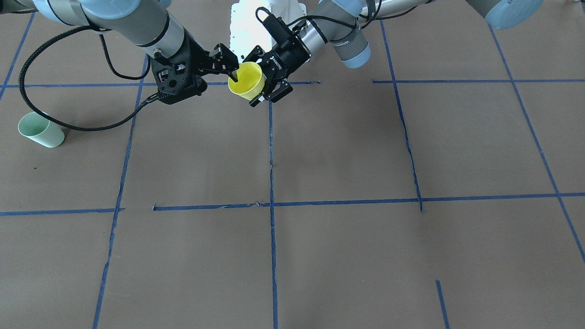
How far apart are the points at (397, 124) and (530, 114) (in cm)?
43.6
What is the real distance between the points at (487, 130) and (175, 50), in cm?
90.6
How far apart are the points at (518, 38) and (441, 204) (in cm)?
74.6
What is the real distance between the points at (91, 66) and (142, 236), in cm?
59.2
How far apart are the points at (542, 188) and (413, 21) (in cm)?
68.9
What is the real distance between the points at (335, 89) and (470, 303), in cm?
68.5
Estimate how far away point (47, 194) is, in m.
0.819
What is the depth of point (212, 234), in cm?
79.4
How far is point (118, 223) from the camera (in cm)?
79.8
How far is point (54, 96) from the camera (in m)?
0.939
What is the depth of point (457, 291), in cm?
76.0
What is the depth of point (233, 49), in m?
1.024
